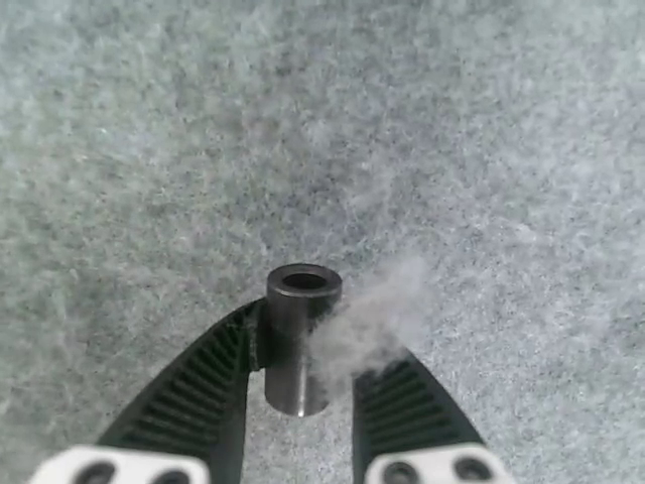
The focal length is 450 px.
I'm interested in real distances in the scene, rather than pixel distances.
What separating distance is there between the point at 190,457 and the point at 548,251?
13.7cm

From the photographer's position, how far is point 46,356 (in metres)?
0.145

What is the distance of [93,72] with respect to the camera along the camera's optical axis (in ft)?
0.435

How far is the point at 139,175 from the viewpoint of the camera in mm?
140

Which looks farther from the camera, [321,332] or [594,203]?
[594,203]

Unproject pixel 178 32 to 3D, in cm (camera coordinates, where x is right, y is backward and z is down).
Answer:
(-4.5, -13.4, -6.2)

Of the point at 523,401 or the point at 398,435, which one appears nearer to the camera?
the point at 398,435

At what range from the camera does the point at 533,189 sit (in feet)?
0.523

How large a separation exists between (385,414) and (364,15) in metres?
0.118

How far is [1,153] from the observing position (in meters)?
0.133

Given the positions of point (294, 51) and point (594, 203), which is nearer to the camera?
point (294, 51)

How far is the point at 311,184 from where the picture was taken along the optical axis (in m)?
0.148

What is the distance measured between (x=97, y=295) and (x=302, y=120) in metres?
0.085

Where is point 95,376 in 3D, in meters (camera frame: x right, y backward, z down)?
(-0.077, -0.148, 0.043)

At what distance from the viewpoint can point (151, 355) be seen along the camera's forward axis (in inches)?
5.87

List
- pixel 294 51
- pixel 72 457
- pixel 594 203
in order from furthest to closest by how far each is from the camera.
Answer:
pixel 594 203
pixel 294 51
pixel 72 457

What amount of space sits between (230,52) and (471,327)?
122 mm

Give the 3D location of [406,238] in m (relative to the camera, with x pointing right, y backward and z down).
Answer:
(0.025, -0.155, -0.001)

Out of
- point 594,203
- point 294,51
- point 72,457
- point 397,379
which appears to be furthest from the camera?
point 594,203

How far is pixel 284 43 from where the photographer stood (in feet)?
0.460

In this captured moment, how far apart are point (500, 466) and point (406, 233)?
0.089 m

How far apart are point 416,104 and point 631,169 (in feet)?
0.273

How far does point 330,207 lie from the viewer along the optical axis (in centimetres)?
15.0
